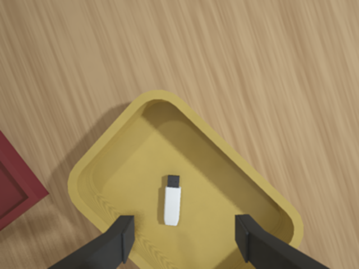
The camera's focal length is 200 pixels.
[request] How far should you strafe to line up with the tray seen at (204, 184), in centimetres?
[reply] right by 2.3 centimetres
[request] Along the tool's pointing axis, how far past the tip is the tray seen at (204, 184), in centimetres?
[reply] 7.9 centimetres
